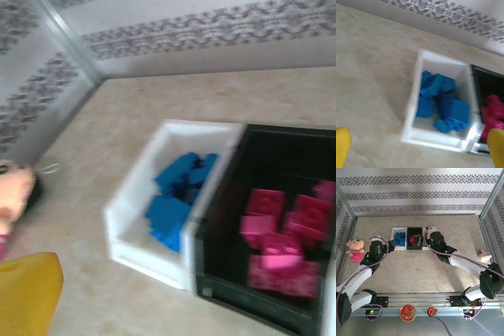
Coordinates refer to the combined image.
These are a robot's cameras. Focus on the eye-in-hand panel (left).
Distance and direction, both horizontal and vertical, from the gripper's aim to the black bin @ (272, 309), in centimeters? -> Shift 5.1 cm to the right and 15.2 cm down.
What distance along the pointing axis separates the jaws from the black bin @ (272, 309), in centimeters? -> 10.0 cm in the pointing direction.
